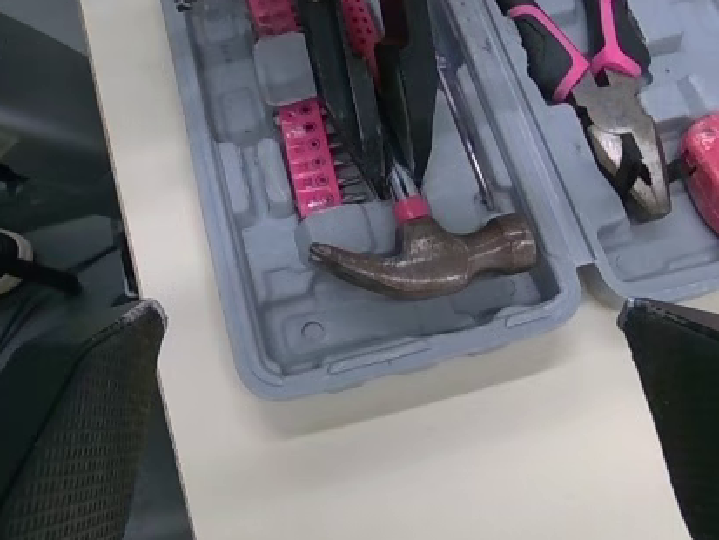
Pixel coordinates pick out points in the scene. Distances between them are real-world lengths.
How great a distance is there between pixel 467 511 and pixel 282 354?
0.259 ft

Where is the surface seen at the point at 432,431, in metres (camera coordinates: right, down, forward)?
(0.024, 0.054, 0.231)

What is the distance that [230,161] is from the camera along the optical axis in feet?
0.826

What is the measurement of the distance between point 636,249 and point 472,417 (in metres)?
0.087

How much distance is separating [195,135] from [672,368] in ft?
0.671

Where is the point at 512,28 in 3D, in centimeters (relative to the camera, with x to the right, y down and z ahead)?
(6.1, -9.6, 27.3)

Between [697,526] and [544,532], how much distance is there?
0.483 ft

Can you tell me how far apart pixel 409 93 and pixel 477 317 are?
3.13 inches

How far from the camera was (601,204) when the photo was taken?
0.817 feet

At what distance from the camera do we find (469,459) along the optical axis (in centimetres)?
22.9

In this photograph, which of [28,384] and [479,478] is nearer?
[28,384]

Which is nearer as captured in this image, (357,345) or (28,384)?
(28,384)

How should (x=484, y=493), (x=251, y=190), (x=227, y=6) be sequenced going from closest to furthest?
(x=484, y=493) → (x=251, y=190) → (x=227, y=6)

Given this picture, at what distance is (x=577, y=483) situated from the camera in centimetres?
22.6

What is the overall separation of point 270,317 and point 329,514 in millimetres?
68

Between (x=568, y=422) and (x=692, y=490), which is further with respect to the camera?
(x=568, y=422)

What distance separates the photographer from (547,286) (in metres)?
0.237

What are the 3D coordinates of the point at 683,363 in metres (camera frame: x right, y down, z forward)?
(0.040, 0.012, 0.086)

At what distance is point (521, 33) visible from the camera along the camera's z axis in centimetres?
27.3

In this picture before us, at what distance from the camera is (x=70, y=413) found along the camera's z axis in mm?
70

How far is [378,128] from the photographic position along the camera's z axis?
0.752ft

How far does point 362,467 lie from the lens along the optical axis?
0.745 ft

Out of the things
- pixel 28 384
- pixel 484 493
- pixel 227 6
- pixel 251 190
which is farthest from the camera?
pixel 227 6
